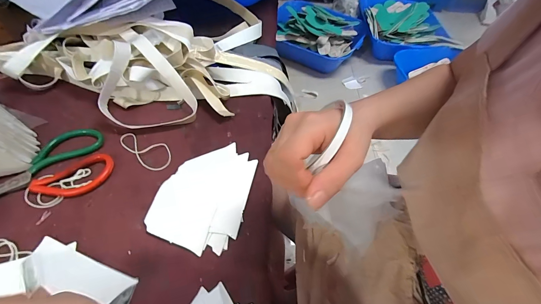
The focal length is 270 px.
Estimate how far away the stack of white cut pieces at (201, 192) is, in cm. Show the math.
Edge pixels: (234, 142), (183, 248)
Real span ≈ 16.7 cm
Span in the image = sqrt((234 - 183)^2 + (248 - 142)^2) = 118 px
Distance = focal length * real span / span in the image = 270 * 16.7 / 118 = 38.2 cm
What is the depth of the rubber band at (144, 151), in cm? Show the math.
Edge pixels: (119, 142), (171, 159)
Real span ≈ 8.5 cm
Span in the image = sqrt((171 - 119)^2 + (159 - 142)^2) = 55 px
Distance = focal length * real span / span in the image = 270 * 8.5 / 55 = 41.7 cm
